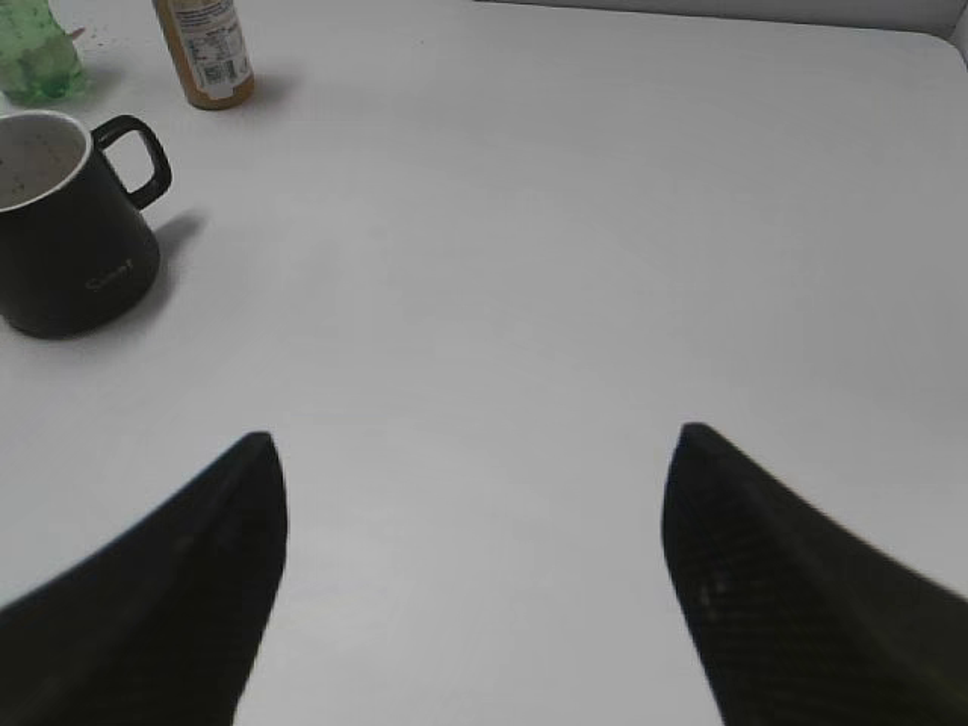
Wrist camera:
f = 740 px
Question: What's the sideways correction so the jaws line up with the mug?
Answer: 7.6 inches to the left

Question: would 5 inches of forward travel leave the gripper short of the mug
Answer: yes

